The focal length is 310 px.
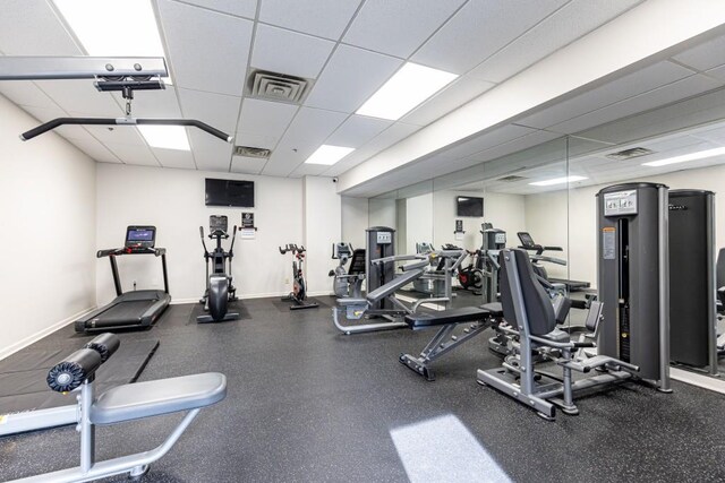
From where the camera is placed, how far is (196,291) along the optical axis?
6566 millimetres

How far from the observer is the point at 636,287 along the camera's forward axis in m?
2.68

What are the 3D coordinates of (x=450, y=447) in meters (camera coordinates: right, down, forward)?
(0.52, 1.22, 1.86)

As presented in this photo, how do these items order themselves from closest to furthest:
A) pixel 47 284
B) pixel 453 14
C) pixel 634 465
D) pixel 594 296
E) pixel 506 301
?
1. pixel 634 465
2. pixel 453 14
3. pixel 506 301
4. pixel 594 296
5. pixel 47 284

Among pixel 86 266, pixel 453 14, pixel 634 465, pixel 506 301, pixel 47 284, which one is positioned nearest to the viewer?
pixel 634 465

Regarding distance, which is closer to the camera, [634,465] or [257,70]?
[634,465]

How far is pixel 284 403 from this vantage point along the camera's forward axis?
2393 mm

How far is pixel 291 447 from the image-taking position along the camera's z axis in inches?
73.2

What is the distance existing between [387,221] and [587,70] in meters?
5.85

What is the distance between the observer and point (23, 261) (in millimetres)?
3574

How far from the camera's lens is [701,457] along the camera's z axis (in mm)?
1747

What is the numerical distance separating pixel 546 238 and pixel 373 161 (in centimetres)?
384

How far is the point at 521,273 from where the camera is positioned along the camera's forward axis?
2342 millimetres

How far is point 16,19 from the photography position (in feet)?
6.94

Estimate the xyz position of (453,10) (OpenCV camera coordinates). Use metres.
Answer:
(0.60, -1.52, 2.07)

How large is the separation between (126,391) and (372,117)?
3.44 m

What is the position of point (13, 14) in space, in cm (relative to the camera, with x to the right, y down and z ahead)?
(-230, -150, 207)

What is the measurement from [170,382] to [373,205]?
22.7 ft

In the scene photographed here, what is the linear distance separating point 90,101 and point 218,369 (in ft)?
10.2

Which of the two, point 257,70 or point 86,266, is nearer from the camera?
point 257,70

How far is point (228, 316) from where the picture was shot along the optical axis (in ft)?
16.6

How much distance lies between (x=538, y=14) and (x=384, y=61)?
1138 millimetres
